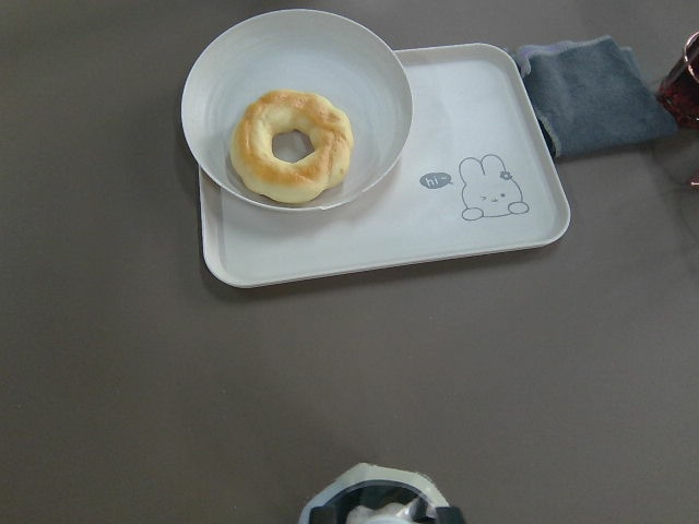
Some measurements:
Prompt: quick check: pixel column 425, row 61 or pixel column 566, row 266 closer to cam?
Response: pixel column 566, row 266

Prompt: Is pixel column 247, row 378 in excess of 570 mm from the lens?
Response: no

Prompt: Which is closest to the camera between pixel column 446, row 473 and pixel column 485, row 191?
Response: pixel column 446, row 473

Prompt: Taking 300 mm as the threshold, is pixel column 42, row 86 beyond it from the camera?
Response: yes

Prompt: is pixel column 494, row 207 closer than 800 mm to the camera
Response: yes

